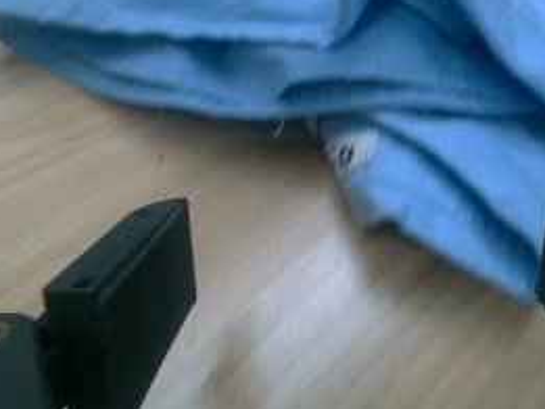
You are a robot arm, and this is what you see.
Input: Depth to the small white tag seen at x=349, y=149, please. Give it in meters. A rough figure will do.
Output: 0.14
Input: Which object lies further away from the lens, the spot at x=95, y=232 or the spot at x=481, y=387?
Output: spot at x=95, y=232
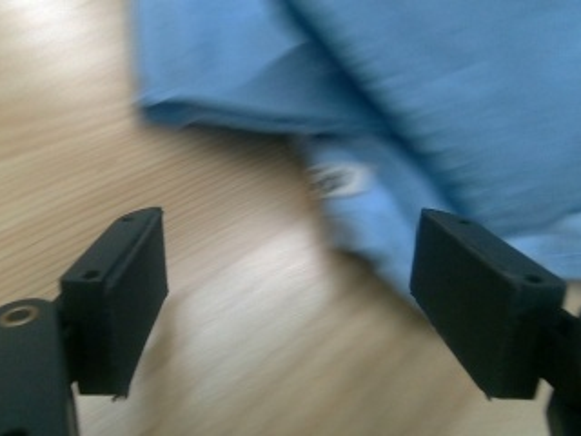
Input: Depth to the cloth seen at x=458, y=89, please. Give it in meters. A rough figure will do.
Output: 0.15
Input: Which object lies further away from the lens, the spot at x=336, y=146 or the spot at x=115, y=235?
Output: spot at x=336, y=146
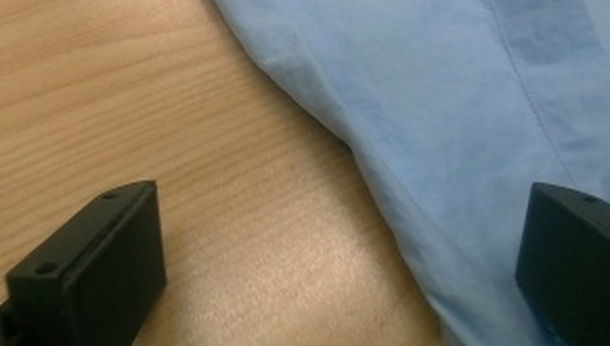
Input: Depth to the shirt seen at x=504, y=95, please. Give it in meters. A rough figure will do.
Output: 0.12
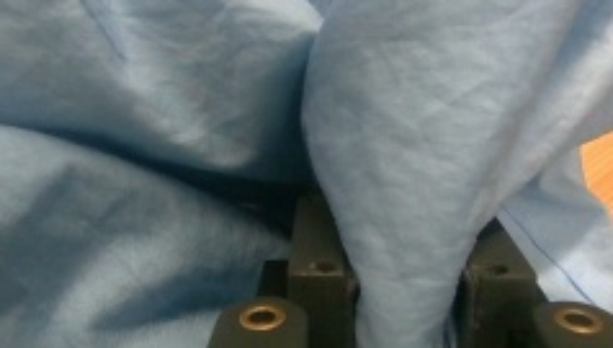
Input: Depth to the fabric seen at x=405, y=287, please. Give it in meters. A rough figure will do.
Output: 0.08
